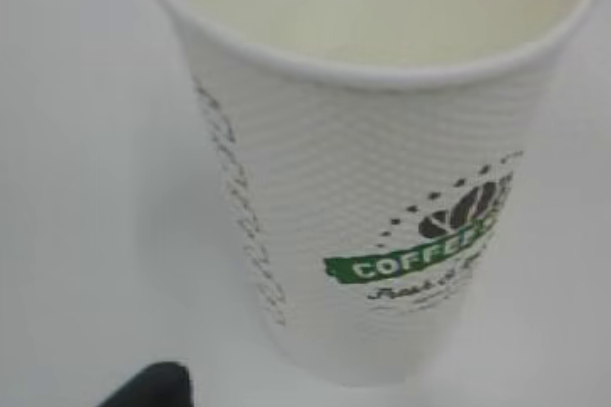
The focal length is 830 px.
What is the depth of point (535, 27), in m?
0.174
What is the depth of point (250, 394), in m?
0.224
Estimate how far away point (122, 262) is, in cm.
25.2
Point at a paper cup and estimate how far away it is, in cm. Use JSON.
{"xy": [373, 2], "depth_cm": 21.3}
